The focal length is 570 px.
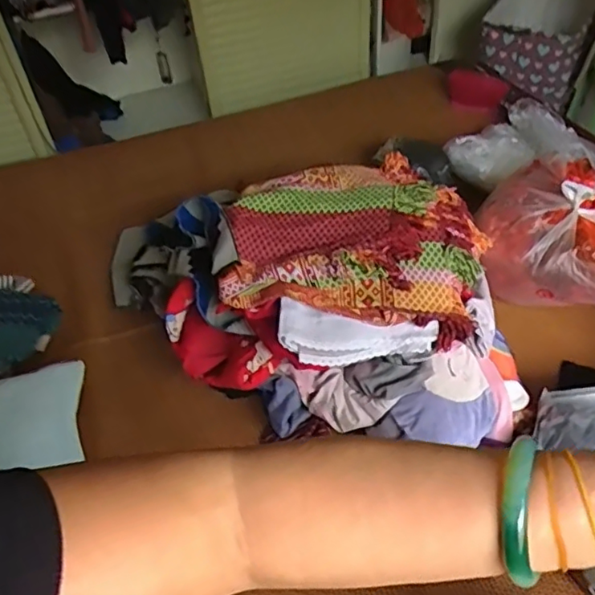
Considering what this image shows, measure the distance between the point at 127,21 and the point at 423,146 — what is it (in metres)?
1.695

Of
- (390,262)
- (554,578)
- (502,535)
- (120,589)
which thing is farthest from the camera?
(390,262)

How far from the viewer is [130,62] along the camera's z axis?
2606 millimetres

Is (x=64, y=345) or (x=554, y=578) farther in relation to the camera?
(x=64, y=345)

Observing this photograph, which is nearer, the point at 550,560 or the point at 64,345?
the point at 550,560

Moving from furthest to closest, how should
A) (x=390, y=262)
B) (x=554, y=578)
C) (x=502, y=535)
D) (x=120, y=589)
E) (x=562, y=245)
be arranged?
1. (x=562, y=245)
2. (x=390, y=262)
3. (x=554, y=578)
4. (x=502, y=535)
5. (x=120, y=589)

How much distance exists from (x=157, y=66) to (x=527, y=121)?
177.0 cm

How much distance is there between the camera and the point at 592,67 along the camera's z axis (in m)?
2.454

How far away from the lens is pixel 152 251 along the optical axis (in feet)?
4.486

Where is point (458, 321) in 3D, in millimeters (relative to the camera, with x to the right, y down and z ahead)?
(263, 39, 934)

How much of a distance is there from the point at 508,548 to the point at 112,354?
1.174 metres

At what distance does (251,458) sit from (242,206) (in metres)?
0.821

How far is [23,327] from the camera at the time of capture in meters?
1.249

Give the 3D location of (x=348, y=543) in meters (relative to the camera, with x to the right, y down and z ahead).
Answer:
(0.025, 0.118, 0.276)

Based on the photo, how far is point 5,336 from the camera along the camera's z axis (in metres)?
1.241

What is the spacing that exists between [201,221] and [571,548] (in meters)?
1.002

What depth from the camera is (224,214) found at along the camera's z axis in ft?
3.447

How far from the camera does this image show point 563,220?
3.658 feet

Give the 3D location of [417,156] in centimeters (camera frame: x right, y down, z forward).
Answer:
(31.6, -37.1, 151.2)

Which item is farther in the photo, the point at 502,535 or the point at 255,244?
the point at 255,244

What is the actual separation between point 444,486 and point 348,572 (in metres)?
0.064

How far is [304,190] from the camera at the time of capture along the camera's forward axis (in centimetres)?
111.2

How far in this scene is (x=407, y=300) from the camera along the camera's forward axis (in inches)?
36.77
